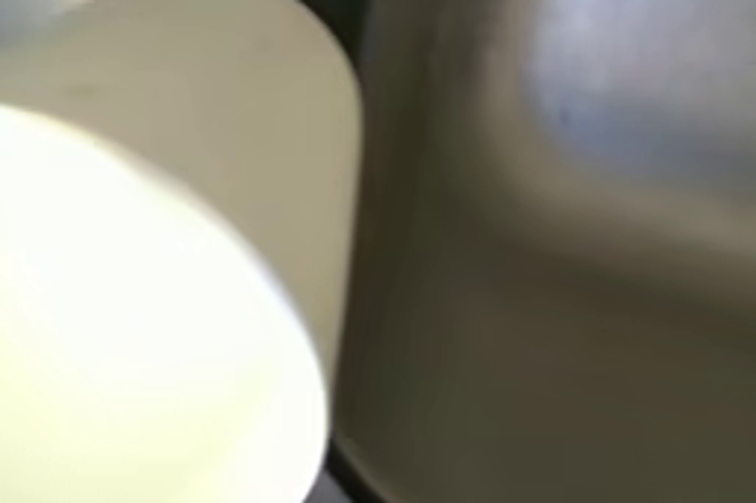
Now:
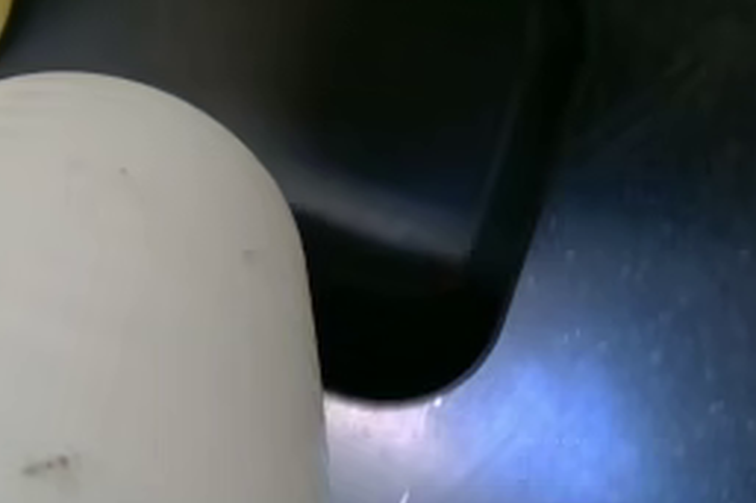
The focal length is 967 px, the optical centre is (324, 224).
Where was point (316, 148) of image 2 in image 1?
out of view
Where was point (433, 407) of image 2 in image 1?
out of view
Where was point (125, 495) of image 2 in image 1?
moved
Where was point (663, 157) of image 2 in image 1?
out of view
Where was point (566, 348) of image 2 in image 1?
out of view
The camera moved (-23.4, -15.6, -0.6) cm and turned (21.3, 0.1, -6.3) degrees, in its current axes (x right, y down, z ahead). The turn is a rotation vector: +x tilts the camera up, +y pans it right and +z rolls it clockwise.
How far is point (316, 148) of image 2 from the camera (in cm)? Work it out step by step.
Match in image 1: out of view, so can't triangulate
Depth by eye ~ 20.5 cm
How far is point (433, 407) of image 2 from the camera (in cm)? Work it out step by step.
Match in image 1: out of view, so can't triangulate
Depth by eye ~ 21.0 cm
